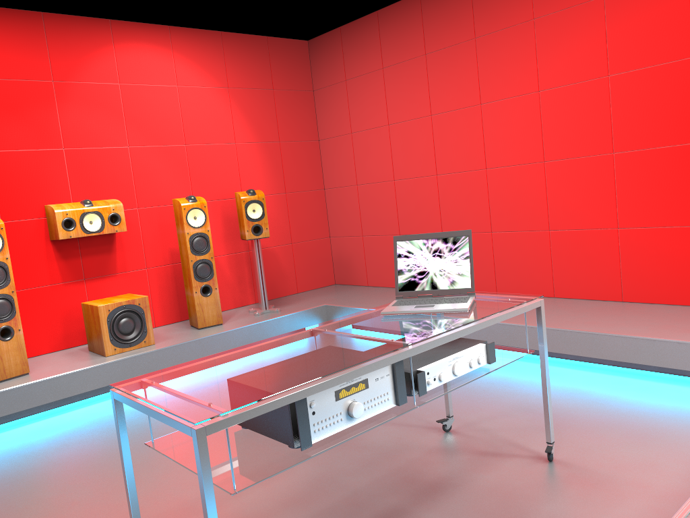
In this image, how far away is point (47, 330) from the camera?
175 inches

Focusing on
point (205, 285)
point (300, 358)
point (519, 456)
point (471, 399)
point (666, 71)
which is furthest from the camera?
point (205, 285)

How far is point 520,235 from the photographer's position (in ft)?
15.0

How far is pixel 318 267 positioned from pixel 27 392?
3.09 m

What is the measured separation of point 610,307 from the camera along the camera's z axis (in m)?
3.95

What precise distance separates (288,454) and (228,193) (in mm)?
4045

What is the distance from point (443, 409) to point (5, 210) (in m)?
3.33

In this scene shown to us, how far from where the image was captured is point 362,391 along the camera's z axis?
71.2 inches

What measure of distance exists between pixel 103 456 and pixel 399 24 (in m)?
4.03

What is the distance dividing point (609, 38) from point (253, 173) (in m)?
3.17

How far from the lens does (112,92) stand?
4.74 metres

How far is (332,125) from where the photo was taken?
595 cm

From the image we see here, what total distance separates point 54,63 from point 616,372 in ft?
14.4

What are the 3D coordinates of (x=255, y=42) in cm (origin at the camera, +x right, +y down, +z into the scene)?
(-84, -203, 562)

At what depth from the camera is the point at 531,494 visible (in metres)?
2.22

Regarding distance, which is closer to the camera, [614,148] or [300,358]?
[300,358]

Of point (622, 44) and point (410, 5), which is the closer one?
point (622, 44)

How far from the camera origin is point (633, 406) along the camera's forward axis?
2.92m

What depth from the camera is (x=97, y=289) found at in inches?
184

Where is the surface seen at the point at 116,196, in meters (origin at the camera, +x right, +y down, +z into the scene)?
(-1.83, -0.50, 4.77)

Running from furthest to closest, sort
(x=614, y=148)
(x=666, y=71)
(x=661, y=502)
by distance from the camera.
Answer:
(x=614, y=148) → (x=666, y=71) → (x=661, y=502)

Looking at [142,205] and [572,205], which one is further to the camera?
[142,205]

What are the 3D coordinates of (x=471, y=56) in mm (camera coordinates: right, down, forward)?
(980, -1571, 4636)
